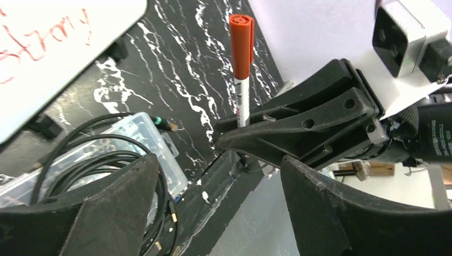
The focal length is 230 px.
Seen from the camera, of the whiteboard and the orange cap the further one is the whiteboard.
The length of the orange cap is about 4 centimeters.
